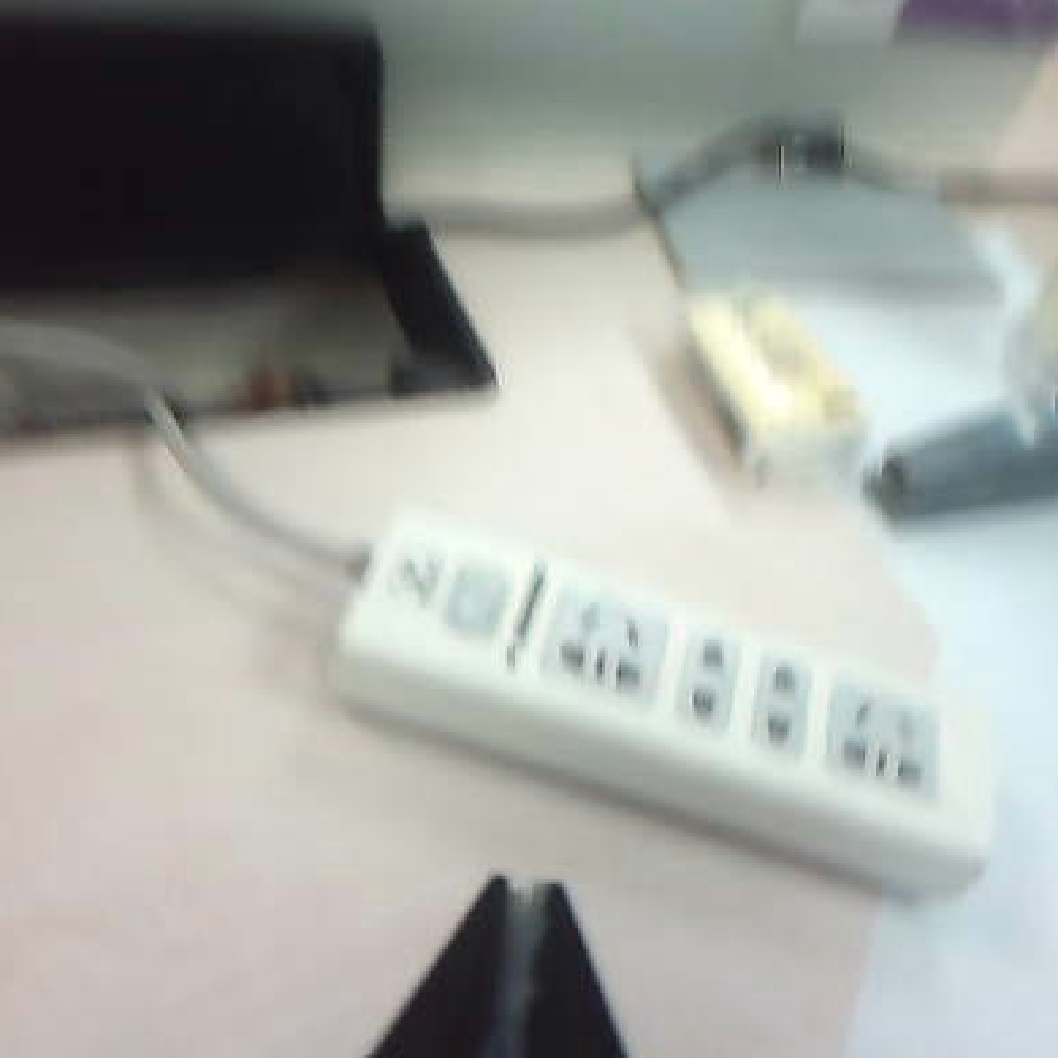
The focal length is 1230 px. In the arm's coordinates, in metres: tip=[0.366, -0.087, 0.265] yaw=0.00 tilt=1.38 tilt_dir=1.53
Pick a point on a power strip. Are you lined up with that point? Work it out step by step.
Power strip: at (492, 644)
Going straight down, the gripper lands: below the picture
Gap right in the picture ≈ 0.006 m
Gap up in the picture ≈ 0.175 m
Picture right, in the arm's axes = (cos(yaw), sin(yaw)) = (cos(0.00), sin(0.00)) = (1.000, 0.000)
Picture up, in the arm's axes = (-sin(yaw), cos(yaw)) = (0.000, 1.000)
Move = gap right * picture right + gap up * picture up = 0.006 * (1.000, 0.000) + 0.175 * (0.000, 1.000) = (0.006, 0.175) m
Target = tip + move = (0.366, -0.087) + (0.006, 0.175) = (0.372, 0.088) m
Length of the move = sqrt(0.006^2 + 0.175^2) = 0.175 m
Lined up (within 0.02 m)? 0.175 >= 0.02, so no
